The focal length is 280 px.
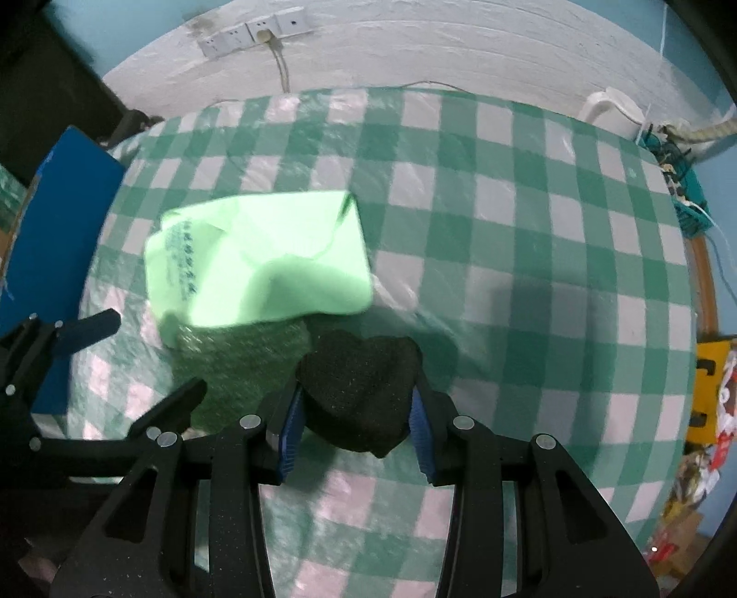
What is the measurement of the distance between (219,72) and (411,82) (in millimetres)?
583

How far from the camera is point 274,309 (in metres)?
0.18

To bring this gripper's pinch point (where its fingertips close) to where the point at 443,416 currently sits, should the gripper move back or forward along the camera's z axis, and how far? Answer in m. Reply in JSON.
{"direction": "back", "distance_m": 0.050}

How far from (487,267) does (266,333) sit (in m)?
0.15

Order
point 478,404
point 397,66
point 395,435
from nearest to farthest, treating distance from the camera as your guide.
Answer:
1. point 395,435
2. point 478,404
3. point 397,66

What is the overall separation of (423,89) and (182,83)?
0.94m

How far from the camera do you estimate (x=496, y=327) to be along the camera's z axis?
0.16m

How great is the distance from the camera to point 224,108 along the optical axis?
0.706 feet

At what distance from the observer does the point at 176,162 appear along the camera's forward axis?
220mm

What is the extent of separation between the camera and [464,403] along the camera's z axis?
151 mm

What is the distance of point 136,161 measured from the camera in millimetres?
223

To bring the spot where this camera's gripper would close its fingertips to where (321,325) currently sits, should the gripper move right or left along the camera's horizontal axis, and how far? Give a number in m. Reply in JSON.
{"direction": "left", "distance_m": 0.023}

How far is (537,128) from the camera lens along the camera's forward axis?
0.17 metres

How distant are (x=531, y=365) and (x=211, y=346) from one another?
0.21 metres

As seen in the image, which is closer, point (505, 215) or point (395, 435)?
point (395, 435)

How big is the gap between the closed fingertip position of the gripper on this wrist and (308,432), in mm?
59

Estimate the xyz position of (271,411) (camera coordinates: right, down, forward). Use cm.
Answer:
(-2.8, 3.7, 8.5)

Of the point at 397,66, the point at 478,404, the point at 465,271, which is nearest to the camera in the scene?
the point at 478,404

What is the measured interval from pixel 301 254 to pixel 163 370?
142 mm

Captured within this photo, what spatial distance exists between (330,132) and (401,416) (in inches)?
8.12

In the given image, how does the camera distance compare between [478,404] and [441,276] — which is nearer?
[478,404]

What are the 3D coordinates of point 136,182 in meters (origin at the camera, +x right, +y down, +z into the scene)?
(-0.237, -0.123, 0.218)

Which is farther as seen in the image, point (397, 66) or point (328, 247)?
point (397, 66)

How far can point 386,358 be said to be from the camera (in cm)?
11.0

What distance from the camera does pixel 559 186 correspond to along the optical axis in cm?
16.5

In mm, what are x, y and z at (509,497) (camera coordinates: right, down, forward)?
(92, 121, 122)

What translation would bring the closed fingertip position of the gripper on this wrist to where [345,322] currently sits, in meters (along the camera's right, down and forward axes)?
(-0.008, -0.021, 0.045)
